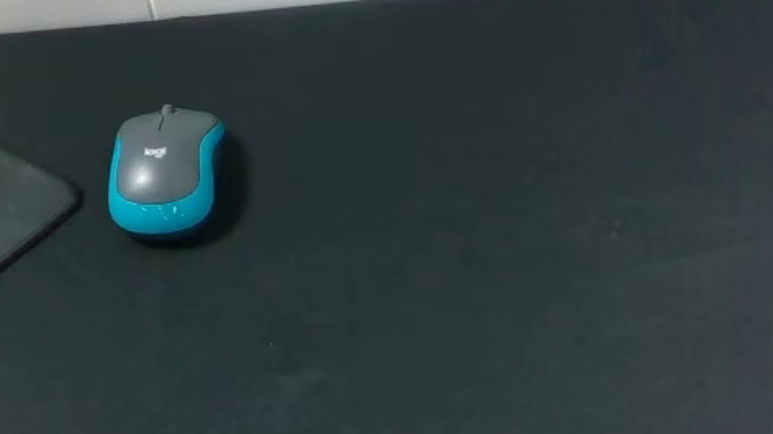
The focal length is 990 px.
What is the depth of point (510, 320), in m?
0.46
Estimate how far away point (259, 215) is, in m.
0.52
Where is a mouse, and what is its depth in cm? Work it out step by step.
Pixel: (166, 151)
Edges: (112, 163), (214, 179)
Size in the image = √((214 - 112)² + (179 - 163)²) = 103 px
Physical size ≈ 5.3 cm
Distance from the camera = focal length · physical size / size in the image = 990 · 5.3 / 103 = 50.9 cm
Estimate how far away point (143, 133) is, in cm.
51.6
